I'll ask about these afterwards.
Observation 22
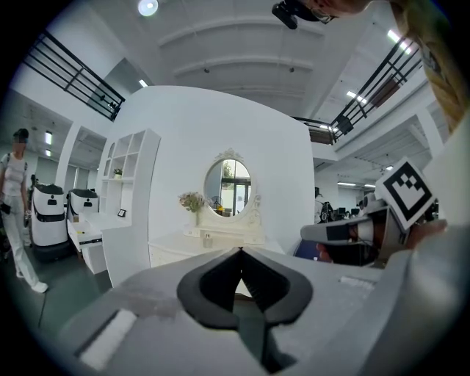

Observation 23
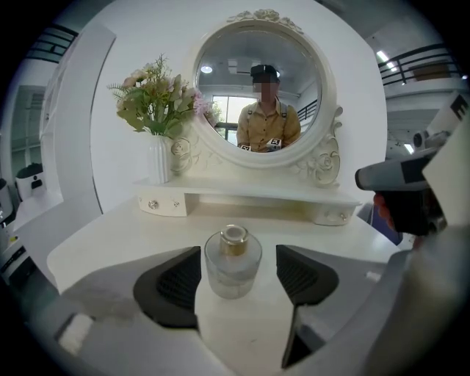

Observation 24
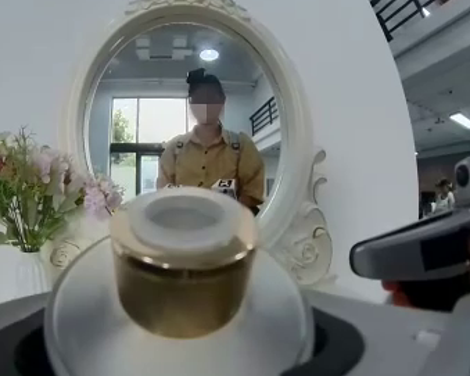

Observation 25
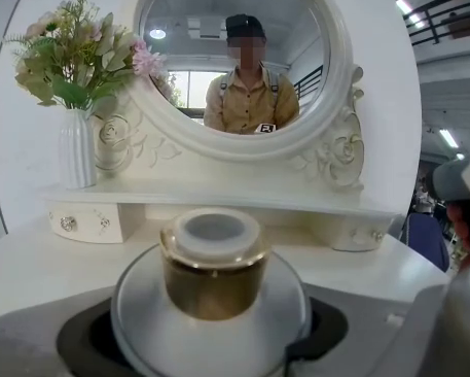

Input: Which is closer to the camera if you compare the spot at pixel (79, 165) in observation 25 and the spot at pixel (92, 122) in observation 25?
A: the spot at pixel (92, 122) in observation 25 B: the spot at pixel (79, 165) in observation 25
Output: B
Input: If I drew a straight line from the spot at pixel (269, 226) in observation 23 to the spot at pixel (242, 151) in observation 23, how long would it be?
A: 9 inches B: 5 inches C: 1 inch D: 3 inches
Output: A
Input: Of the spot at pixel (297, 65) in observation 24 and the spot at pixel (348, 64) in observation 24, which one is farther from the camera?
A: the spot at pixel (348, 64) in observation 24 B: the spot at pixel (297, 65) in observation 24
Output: A
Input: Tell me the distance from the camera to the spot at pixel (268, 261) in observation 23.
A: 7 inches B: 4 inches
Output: A
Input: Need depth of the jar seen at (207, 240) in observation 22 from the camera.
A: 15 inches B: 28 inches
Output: B
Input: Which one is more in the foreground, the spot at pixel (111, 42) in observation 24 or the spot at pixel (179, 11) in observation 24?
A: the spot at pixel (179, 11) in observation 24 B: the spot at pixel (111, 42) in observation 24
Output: B
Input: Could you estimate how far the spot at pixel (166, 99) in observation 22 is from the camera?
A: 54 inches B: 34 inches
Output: A
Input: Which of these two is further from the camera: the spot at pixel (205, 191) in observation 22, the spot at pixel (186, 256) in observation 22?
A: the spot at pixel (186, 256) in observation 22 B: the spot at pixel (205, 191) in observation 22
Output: B
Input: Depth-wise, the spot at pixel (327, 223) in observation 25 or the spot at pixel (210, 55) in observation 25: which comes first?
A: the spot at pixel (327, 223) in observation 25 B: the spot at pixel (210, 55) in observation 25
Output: A
